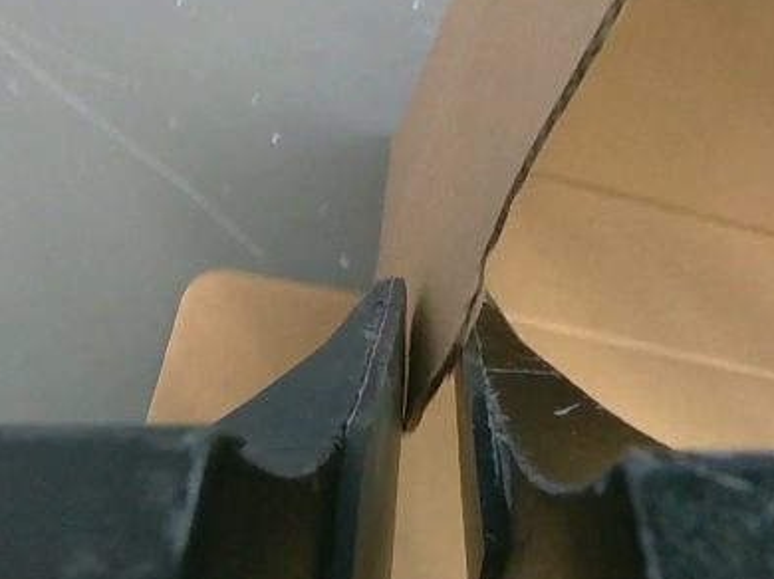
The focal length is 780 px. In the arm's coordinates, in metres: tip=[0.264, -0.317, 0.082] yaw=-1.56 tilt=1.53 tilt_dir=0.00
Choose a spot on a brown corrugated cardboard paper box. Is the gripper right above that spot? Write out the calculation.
Brown corrugated cardboard paper box: at (731, 102)
Going straight down, the gripper lands at: (425, 297)
Error right in the picture ≈ 0.093 m
Error up in the picture ≈ 0.083 m
Picture right, in the arm's axes = (cos(yaw), sin(yaw)) = (cos(-1.56), sin(-1.56)) = (0.011, -1.000)
Picture up, in the arm's axes = (-sin(yaw), cos(yaw)) = (1.000, 0.011)
Move = error right * picture right + error up * picture up = 0.093 * (0.011, -1.000) + 0.083 * (1.000, 0.011) = (0.084, -0.092) m
Target = tip + move = (0.264, -0.317) + (0.084, -0.092) = (0.348, -0.409) m
Length of the move = sqrt(0.084^2 + (-0.092)^2) = 0.125 m
Lined up (within 0.02 m)? 0.125 >= 0.02, so no
